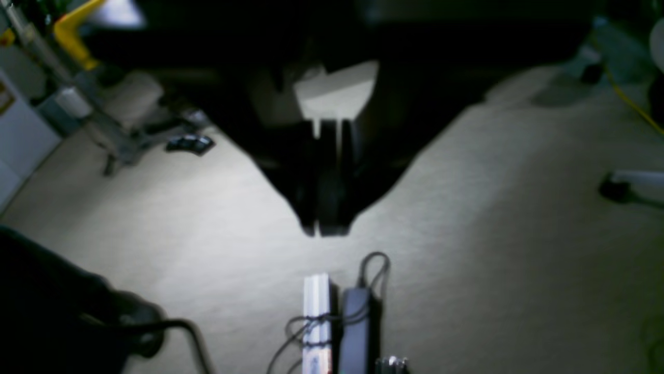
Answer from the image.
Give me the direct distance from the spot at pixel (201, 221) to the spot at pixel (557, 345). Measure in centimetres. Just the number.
120.7
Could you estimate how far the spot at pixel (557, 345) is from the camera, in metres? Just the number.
0.584
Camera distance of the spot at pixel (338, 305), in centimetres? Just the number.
74.5
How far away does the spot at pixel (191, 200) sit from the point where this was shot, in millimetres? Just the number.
1299
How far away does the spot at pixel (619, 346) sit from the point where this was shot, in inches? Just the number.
21.4
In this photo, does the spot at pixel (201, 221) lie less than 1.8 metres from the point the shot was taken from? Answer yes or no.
Yes.
